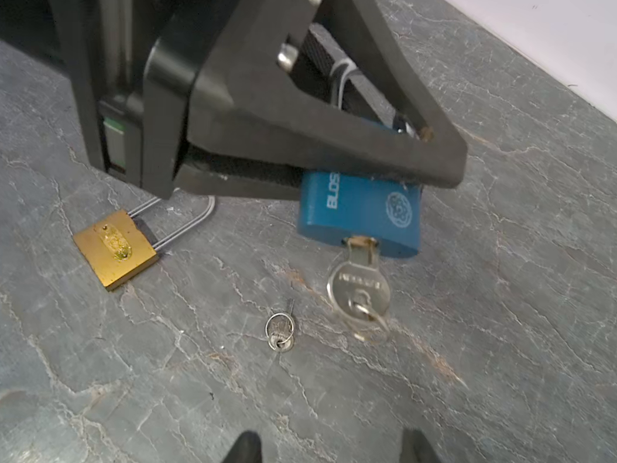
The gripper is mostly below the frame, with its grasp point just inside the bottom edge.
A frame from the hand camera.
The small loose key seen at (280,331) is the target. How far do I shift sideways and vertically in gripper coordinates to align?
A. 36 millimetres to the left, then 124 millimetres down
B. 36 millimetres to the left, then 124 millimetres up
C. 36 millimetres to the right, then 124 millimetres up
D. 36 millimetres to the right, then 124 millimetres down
A. 36 millimetres to the left, then 124 millimetres down
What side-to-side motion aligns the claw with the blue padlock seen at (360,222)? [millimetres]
10 millimetres to the right
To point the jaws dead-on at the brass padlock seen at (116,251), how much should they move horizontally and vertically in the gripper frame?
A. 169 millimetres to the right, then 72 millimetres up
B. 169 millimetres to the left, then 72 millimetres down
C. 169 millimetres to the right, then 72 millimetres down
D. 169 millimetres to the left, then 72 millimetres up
B. 169 millimetres to the left, then 72 millimetres down
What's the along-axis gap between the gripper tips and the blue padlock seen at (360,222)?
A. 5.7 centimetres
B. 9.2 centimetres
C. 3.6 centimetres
C. 3.6 centimetres
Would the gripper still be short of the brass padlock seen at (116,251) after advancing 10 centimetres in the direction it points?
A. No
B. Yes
B. Yes
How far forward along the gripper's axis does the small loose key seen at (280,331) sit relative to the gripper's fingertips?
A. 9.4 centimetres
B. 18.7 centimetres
B. 18.7 centimetres
